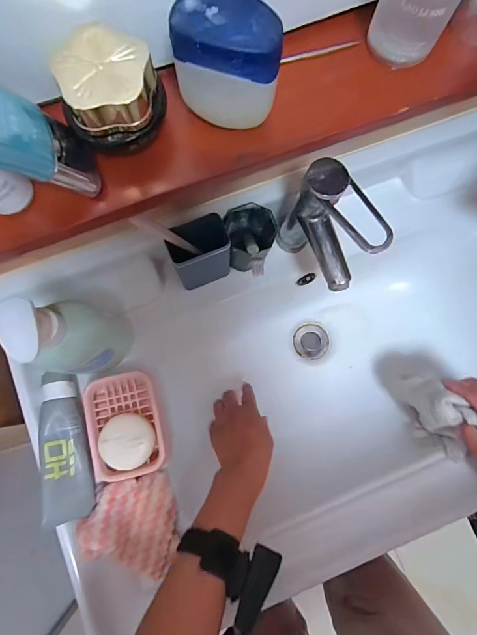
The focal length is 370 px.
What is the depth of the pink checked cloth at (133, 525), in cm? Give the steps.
Edges: (154, 471), (154, 581)
Physical size ≈ 12.7 cm
Size in the image = 581 - 471 = 110 px
Depth = focal length * physical size / size in the image = 370 * 12.7 / 110 = 42.7 cm
